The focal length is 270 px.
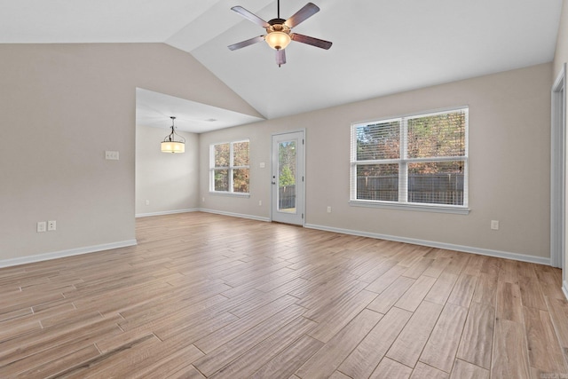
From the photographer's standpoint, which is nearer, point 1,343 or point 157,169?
point 1,343

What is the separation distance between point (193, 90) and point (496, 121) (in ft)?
15.8

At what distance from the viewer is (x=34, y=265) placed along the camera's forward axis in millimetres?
3191

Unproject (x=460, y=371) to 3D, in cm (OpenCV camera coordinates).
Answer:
(96, 99, 145)

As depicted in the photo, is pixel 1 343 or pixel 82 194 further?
pixel 82 194

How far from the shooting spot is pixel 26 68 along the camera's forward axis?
3.27 m

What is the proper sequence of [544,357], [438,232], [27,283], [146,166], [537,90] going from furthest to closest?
1. [146,166]
2. [438,232]
3. [537,90]
4. [27,283]
5. [544,357]

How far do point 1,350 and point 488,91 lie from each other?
5.51 m

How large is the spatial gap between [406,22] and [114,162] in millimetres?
4379

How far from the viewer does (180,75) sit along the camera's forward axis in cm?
467

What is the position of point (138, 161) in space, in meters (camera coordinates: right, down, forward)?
(-3.93, -0.74, 7.17)

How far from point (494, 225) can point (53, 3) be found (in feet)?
18.6

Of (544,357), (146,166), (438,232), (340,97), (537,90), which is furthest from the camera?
(146,166)

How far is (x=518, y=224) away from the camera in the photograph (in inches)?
137

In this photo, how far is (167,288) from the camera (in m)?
2.55

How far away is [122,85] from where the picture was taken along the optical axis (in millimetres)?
4023

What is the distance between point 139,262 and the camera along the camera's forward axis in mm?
3344

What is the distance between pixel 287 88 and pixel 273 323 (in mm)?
4286

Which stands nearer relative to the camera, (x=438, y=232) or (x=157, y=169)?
(x=438, y=232)

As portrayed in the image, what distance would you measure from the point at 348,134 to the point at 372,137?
46 centimetres

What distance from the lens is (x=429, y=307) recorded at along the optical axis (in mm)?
2188

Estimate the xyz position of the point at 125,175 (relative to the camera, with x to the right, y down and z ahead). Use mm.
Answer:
(-2439, -219, 4098)

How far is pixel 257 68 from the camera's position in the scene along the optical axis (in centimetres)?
475
